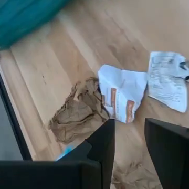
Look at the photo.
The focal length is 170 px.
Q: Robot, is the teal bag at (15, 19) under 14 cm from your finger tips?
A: Nope
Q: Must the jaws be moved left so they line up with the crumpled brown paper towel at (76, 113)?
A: Yep
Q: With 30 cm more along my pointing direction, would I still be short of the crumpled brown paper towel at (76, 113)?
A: Nope
